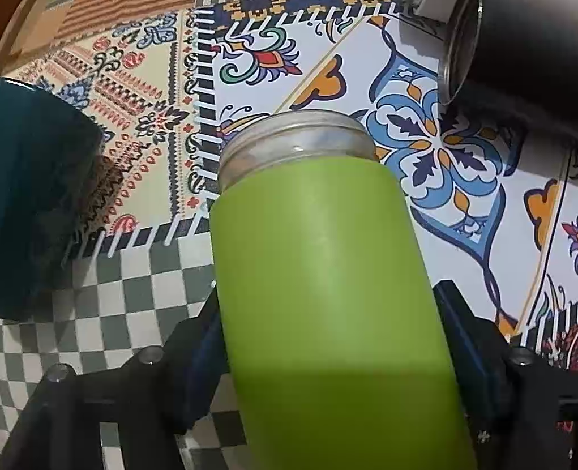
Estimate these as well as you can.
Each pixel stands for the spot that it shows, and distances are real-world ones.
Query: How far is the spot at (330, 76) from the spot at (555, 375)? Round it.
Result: I get 6 inches.
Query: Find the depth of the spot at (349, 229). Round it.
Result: The depth is 3 inches.
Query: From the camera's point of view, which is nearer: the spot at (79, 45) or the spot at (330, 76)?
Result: The spot at (330, 76) is nearer the lens.
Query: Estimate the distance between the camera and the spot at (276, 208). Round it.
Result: About 3 inches.
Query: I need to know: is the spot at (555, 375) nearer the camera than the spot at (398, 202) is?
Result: Yes.
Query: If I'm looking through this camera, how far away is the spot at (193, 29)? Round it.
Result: Roughly 7 inches from the viewpoint.
